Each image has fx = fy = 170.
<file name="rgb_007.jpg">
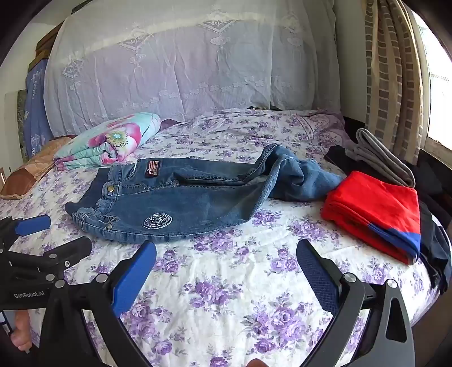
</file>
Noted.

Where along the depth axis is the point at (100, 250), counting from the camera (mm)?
222
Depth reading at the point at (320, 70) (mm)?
677
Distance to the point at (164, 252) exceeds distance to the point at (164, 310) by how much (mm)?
78
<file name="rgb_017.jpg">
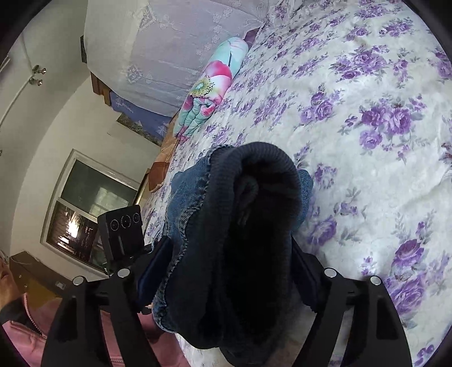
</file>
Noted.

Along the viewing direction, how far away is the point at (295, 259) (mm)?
84
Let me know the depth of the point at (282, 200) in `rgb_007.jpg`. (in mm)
350
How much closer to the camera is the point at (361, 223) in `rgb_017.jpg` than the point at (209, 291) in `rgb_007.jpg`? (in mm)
107
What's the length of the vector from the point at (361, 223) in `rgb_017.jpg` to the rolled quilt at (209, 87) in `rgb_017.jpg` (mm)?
547
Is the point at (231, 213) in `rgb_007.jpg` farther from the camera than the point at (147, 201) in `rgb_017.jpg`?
no
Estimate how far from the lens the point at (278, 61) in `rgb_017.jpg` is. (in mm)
278
